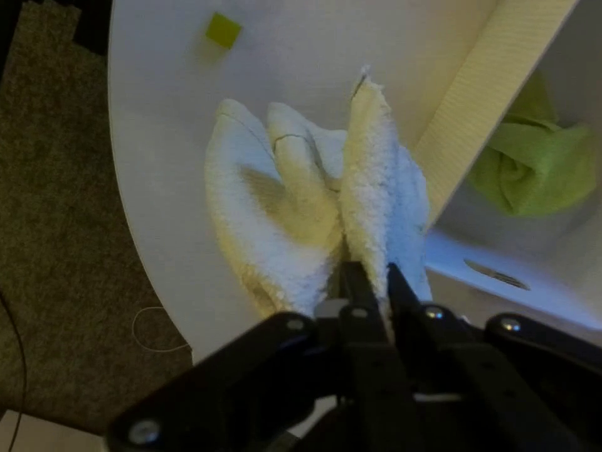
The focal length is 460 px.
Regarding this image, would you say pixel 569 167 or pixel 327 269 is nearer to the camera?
pixel 327 269

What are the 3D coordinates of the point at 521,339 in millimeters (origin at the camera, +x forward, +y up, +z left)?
(115, -28, -54)

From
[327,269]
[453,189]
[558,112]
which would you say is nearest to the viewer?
[327,269]

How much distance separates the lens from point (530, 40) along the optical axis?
442mm

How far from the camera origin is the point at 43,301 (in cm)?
154.7

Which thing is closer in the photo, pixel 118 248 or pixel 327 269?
pixel 327 269

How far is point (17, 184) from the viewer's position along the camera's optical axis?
1.354 meters

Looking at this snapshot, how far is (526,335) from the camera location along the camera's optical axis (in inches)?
4.58

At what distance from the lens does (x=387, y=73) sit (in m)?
0.571

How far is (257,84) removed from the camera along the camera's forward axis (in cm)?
56.5

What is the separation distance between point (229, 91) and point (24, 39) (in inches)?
36.87

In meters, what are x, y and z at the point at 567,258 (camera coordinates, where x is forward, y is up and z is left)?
(0.671, -0.047, -0.381)

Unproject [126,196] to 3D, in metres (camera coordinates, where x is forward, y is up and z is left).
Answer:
(0.621, 0.041, 0.238)

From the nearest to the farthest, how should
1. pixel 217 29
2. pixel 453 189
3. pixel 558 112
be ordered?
pixel 453 189 < pixel 217 29 < pixel 558 112

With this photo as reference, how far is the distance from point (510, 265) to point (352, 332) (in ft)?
1.997

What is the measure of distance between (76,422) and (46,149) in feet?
3.751

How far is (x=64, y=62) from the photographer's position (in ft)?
3.978

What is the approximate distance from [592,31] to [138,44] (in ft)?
1.781

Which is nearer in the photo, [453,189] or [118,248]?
[453,189]

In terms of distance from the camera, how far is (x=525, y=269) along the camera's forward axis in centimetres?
66.4

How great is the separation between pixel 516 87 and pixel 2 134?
53.39 inches

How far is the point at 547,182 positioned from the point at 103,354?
5.214 ft

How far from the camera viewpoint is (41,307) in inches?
61.30
